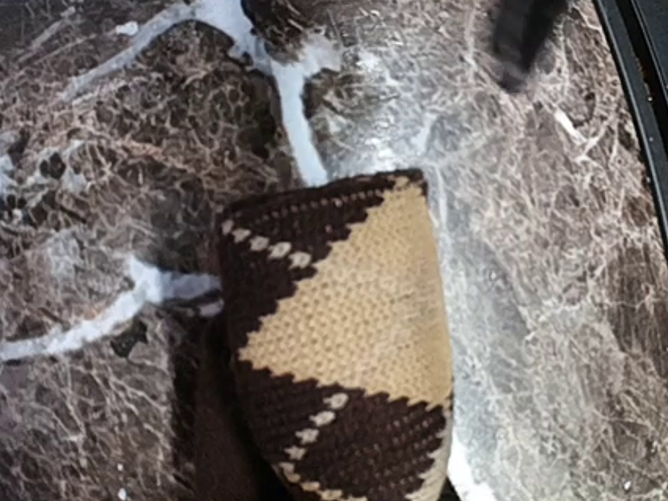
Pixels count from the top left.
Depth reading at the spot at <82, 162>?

Approximately 10.6cm.

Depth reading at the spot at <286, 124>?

Approximately 11.7cm.

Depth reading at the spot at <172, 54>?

Approximately 11.3cm.

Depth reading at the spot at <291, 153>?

Approximately 11.6cm.

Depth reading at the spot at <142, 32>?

Approximately 11.2cm.

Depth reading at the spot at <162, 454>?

Approximately 10.2cm.

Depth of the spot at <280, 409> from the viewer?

It's roughly 7.6cm from the lens.

